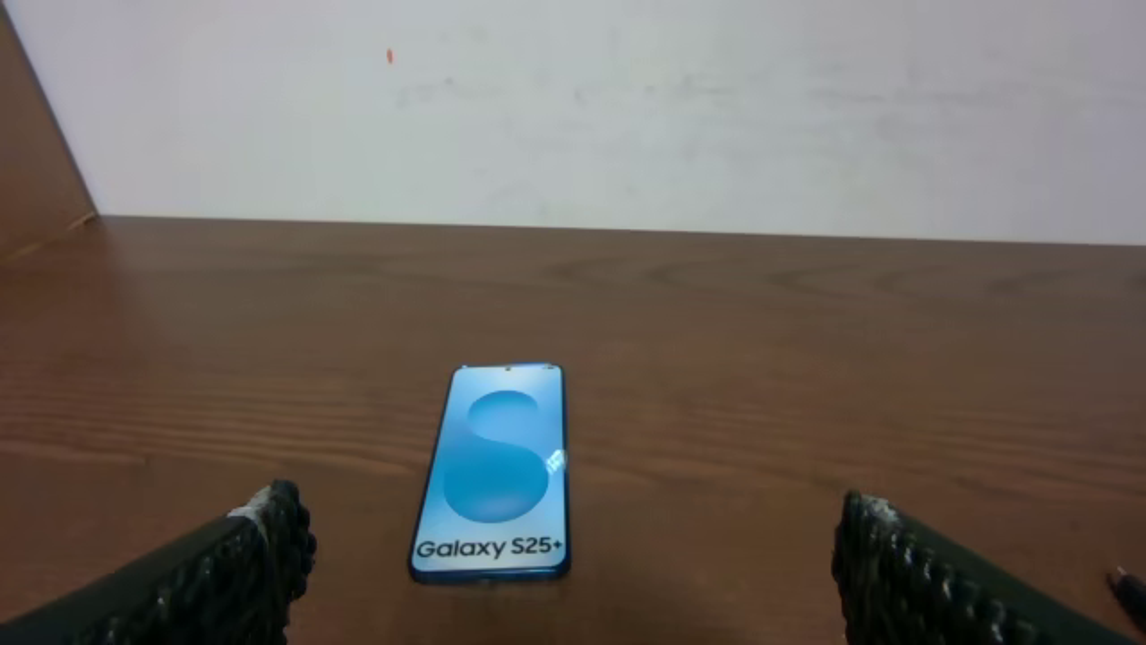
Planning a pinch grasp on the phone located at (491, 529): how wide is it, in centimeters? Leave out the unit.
7.4
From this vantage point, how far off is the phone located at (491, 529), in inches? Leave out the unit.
11.1
